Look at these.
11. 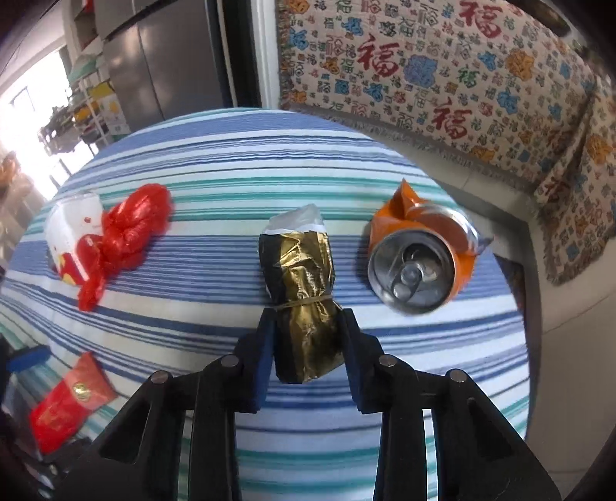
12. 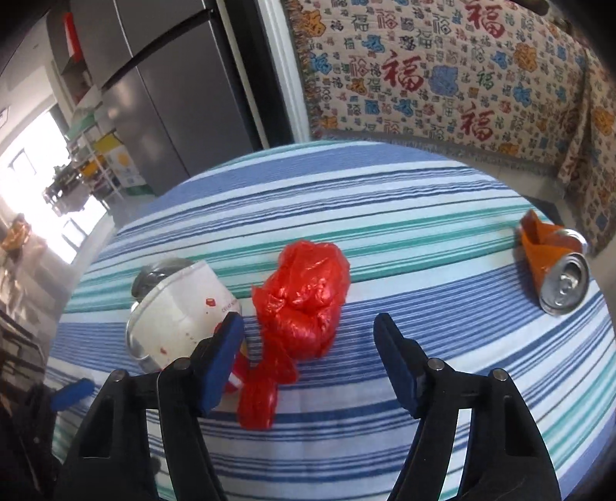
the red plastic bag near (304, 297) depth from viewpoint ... 12.2 cm
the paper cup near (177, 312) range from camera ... 11.6 cm
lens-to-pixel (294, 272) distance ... 12.8 cm
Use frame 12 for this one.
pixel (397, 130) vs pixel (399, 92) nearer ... Pixel (399, 92)
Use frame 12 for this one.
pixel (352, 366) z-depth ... 12.5 cm
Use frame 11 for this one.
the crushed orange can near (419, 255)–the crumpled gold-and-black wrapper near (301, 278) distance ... 6.0 cm
